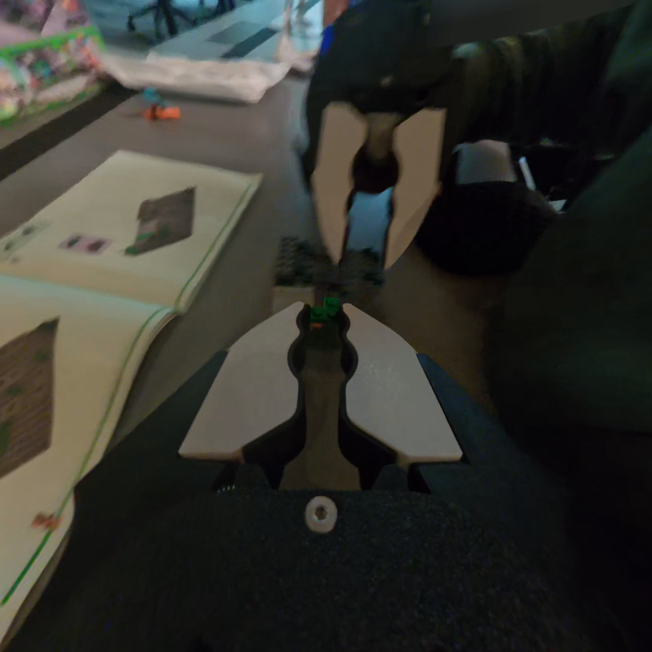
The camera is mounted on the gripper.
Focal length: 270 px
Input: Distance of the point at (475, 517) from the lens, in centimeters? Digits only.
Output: 5.3
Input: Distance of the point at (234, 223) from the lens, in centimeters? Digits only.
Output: 27.5
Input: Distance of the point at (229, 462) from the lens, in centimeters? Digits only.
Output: 6.2
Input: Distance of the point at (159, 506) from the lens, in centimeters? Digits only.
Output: 5.3
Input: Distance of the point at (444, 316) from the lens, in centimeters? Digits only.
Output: 24.2
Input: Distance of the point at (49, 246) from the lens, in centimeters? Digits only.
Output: 23.8
